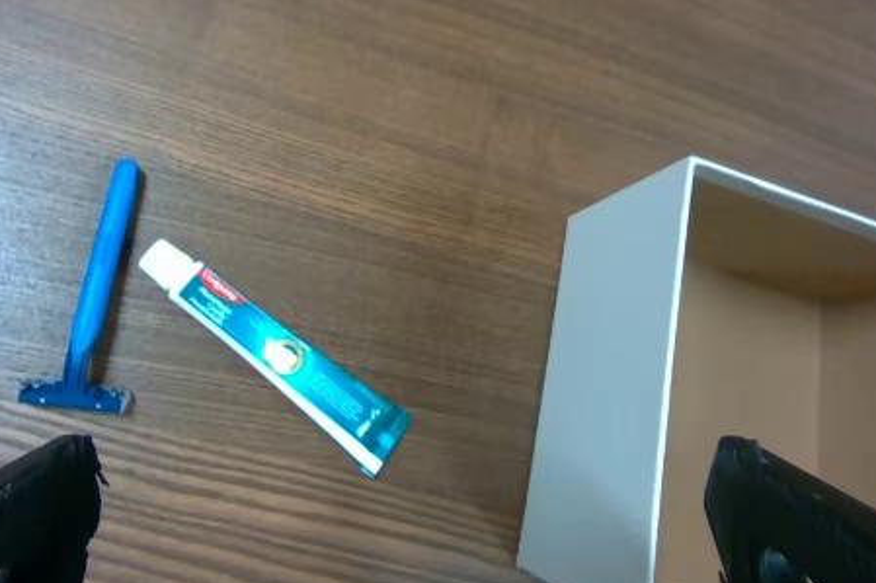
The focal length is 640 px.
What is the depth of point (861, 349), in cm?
36.0
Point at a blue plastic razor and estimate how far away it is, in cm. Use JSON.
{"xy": [51, 394], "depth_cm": 26.3}
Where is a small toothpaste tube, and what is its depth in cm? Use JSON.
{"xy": [359, 418], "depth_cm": 29.5}
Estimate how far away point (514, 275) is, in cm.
34.3
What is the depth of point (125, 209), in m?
0.287
